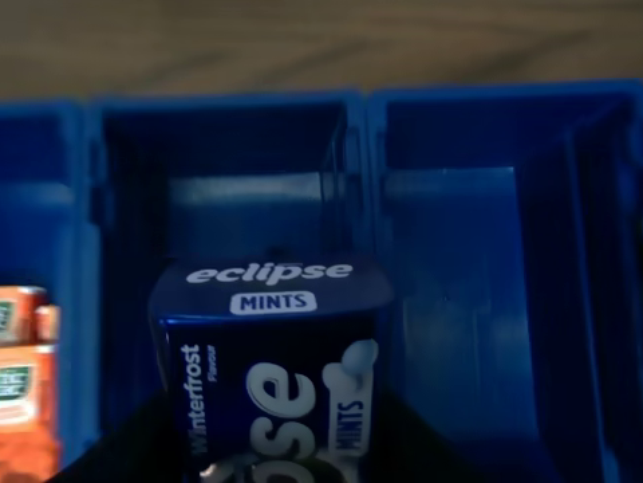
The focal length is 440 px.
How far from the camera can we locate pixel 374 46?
252 mm

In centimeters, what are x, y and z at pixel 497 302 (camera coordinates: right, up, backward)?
(8.9, -3.1, -23.2)

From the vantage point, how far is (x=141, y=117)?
15.7 cm

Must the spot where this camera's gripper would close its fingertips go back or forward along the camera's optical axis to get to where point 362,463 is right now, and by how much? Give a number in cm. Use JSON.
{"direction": "back", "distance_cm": 3.4}

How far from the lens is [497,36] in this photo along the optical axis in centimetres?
25.8

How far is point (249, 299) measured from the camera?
66mm

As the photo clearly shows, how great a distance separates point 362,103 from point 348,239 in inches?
1.92

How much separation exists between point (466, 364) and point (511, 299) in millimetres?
40

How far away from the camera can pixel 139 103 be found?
15.4 centimetres

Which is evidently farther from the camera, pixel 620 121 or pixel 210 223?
pixel 210 223

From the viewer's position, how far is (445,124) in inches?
7.15

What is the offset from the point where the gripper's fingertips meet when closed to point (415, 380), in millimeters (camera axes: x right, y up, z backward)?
(55, -38, -126)

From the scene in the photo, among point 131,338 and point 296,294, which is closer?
point 296,294

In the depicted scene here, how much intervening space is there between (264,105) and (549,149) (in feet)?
0.439

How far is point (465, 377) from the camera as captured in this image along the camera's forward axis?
0.743 feet

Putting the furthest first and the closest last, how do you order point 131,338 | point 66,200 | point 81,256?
point 66,200
point 131,338
point 81,256

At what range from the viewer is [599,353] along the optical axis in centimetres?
18.1

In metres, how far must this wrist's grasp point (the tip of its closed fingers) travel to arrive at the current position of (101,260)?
0.085

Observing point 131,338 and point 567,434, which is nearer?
point 131,338

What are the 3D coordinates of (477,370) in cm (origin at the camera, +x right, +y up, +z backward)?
(7.8, -6.5, -22.7)

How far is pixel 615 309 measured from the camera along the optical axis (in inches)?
6.80

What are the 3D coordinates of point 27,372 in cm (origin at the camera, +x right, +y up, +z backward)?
(-12.9, -5.8, -18.1)

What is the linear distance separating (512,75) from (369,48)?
81mm

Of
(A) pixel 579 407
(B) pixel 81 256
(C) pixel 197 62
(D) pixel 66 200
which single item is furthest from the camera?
(C) pixel 197 62

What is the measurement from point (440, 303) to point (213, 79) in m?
0.172

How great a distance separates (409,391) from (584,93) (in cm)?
14.9

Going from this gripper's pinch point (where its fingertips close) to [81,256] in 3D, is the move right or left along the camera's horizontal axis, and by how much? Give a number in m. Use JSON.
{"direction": "left", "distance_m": 0.073}
